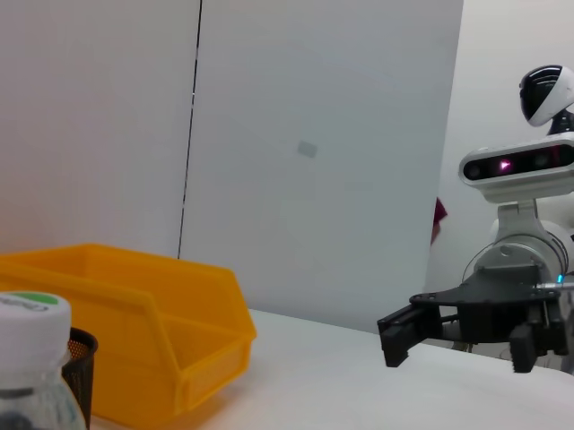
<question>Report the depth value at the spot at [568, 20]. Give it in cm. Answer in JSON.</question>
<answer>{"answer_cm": 216.0}</answer>
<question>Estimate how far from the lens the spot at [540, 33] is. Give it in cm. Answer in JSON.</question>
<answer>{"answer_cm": 218.2}</answer>
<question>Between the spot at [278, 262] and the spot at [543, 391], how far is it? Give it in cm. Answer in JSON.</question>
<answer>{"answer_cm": 40.0}</answer>
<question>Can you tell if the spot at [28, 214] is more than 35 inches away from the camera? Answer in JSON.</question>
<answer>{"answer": false}</answer>
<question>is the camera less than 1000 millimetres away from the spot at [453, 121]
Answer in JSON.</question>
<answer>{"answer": false}</answer>
